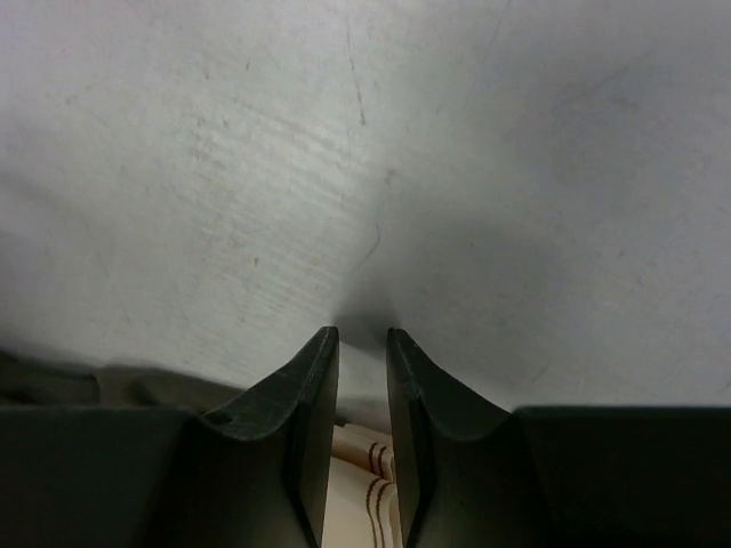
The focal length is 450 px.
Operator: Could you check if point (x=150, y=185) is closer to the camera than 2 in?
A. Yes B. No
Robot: B
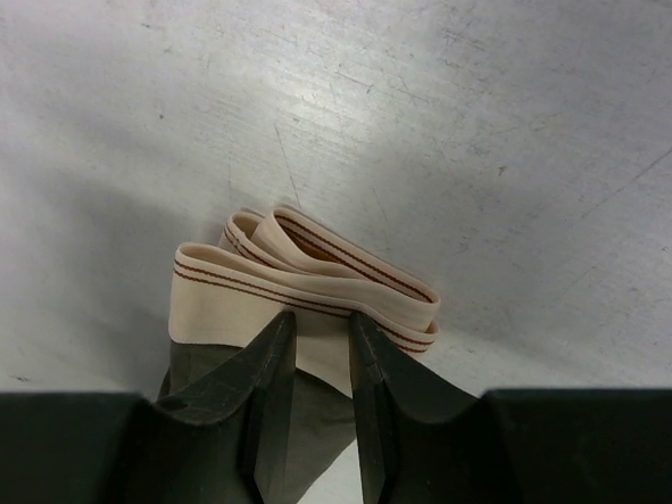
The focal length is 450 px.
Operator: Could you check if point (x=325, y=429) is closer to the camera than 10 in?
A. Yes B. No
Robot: A
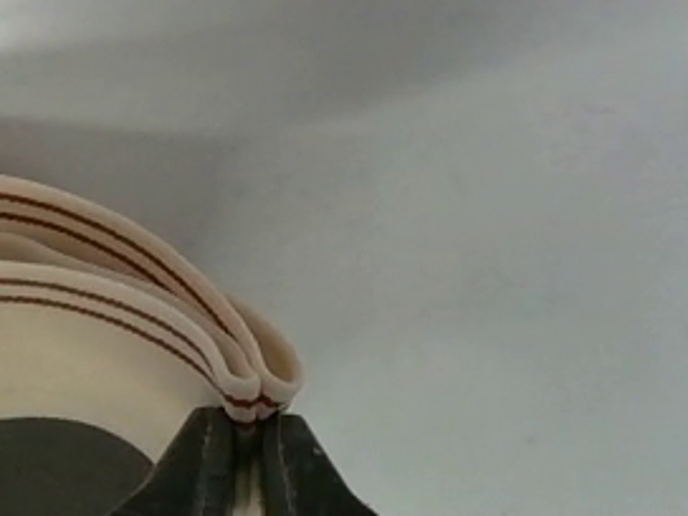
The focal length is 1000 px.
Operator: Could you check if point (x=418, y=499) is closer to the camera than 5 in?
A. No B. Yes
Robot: A
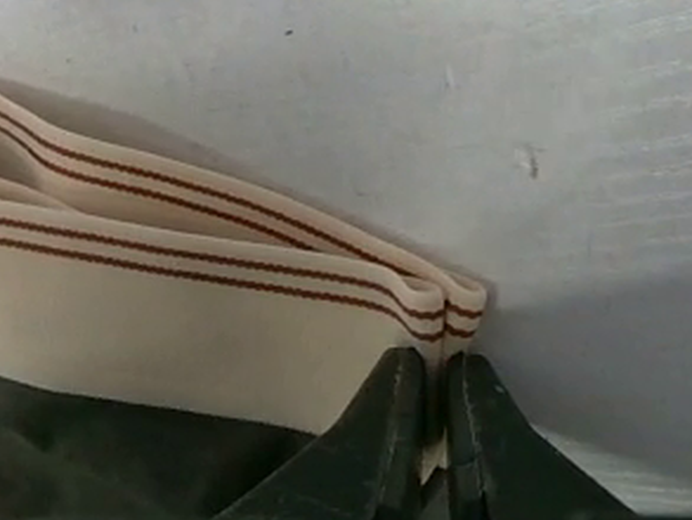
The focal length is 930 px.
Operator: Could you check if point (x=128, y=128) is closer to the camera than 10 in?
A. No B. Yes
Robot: B
